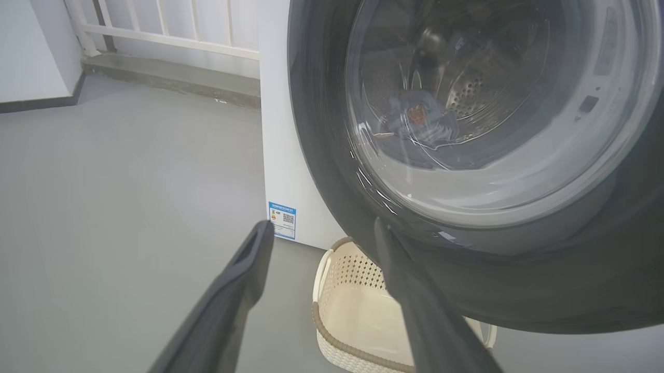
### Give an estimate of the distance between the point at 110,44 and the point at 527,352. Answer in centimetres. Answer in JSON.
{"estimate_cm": 206.5}

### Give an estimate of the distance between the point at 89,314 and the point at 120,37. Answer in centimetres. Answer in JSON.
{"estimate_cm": 142.3}

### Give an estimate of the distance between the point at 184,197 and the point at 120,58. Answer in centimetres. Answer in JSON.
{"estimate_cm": 109.5}

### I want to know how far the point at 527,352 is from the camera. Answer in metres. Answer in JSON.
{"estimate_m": 0.503}

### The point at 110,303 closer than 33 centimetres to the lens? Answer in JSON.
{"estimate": false}

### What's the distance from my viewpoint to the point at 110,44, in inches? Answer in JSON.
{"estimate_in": 50.6}

